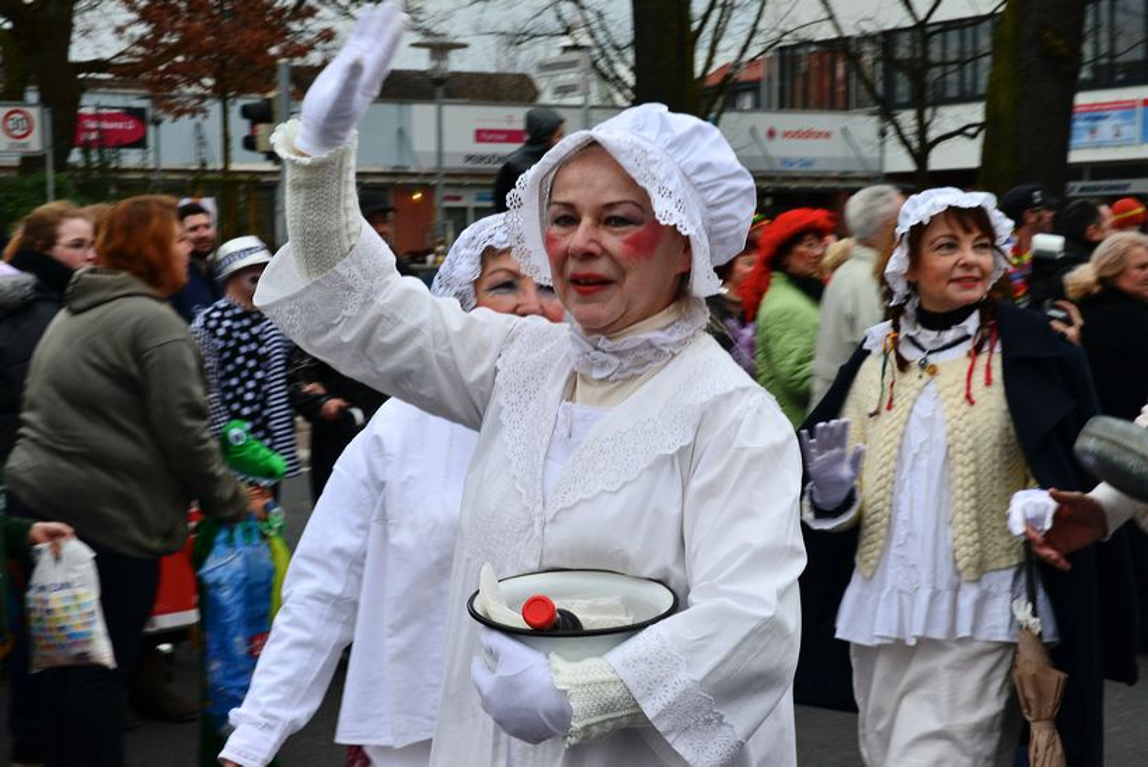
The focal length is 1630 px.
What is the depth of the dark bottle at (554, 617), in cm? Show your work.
Edges: (521, 617), (579, 619)
Actual size ≈ 7.9 cm
Size in the image = sqrt((579 - 521)^2 + (619 - 617)^2) = 58 px
Distance from the camera = focal length * actual size / size in the image = 1630 * 7.9 / 58 = 222.0 cm
